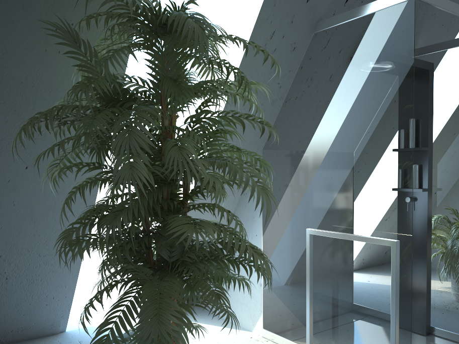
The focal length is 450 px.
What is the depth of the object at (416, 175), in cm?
324.6
